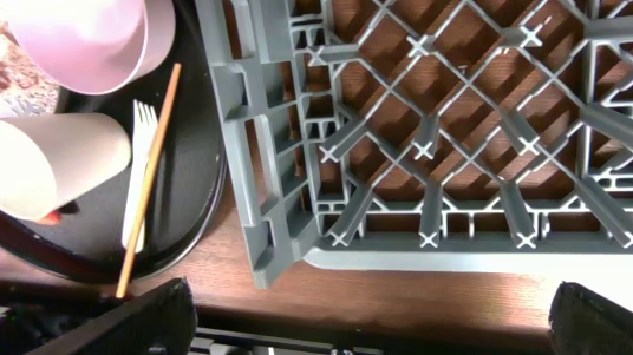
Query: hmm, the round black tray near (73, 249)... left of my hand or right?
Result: left
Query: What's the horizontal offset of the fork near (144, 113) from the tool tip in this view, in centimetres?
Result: left 20.0
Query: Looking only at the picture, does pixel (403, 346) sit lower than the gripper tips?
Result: yes
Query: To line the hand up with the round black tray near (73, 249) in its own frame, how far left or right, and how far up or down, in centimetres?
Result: left 32.0; down 18.2
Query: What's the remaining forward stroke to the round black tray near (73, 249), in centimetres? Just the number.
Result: 25.4
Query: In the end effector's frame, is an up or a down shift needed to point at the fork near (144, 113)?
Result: down
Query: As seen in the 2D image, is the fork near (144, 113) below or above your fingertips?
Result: above
